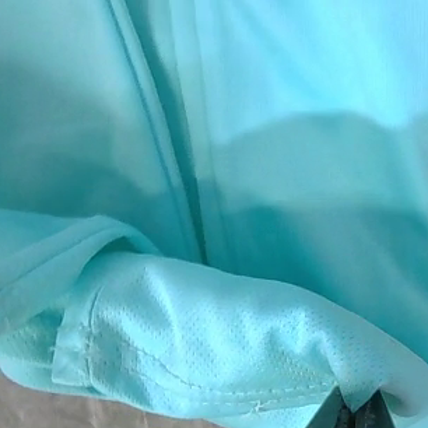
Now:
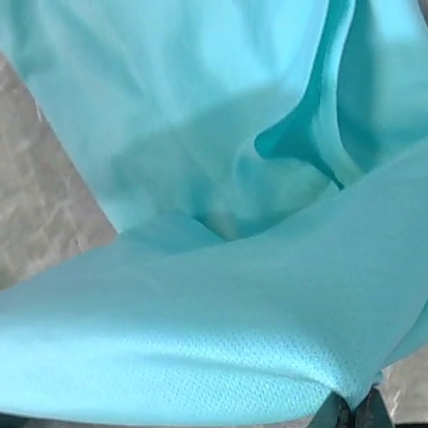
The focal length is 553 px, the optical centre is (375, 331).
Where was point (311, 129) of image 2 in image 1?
hidden
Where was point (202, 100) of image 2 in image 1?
hidden
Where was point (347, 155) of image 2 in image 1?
out of view
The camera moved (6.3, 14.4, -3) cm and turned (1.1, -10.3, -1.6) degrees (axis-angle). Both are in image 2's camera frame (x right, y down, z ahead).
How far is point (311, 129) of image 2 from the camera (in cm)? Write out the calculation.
Match in image 1: hidden, so can't triangulate
Estimated depth: about 28.0 cm
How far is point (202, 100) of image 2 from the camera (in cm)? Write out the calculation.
Match in image 1: hidden, so can't triangulate
Estimated depth: about 29.3 cm
